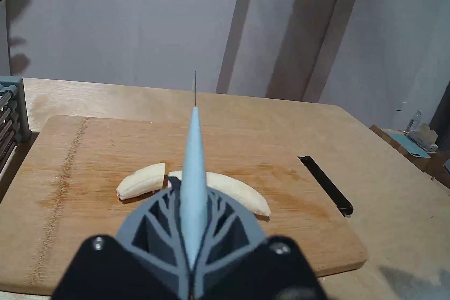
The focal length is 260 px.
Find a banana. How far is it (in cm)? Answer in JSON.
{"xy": [148, 179], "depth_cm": 26.8}
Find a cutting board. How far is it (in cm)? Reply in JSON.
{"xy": [60, 201], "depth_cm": 24.5}
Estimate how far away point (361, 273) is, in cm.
24.7
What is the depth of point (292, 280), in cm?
6.0
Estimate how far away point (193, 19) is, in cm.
142.9
